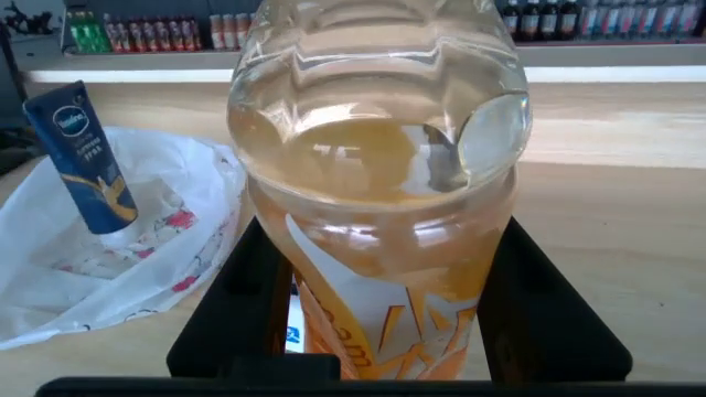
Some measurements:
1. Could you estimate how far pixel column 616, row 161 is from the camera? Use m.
0.550 m or so.
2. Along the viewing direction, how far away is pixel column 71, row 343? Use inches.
That's 12.7 in.
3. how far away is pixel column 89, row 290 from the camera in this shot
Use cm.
Roughly 37.4 cm from the viewpoint.
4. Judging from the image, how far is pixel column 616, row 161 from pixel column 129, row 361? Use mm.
I get 675 mm.
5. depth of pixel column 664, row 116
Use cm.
It's roughly 50.6 cm from the lens.
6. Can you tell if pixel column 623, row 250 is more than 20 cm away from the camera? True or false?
True.
